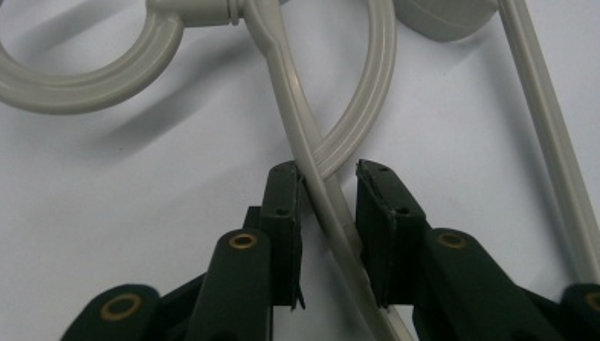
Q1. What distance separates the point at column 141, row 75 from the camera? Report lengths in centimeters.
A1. 8.5 centimeters

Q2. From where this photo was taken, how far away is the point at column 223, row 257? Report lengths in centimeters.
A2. 6.2 centimeters

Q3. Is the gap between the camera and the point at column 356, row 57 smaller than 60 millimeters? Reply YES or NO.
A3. NO

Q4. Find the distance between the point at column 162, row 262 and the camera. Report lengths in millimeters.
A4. 103 millimeters

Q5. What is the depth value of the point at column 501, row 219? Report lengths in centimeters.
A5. 12.0 centimeters

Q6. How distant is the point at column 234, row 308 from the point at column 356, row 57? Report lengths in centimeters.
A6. 10.9 centimeters

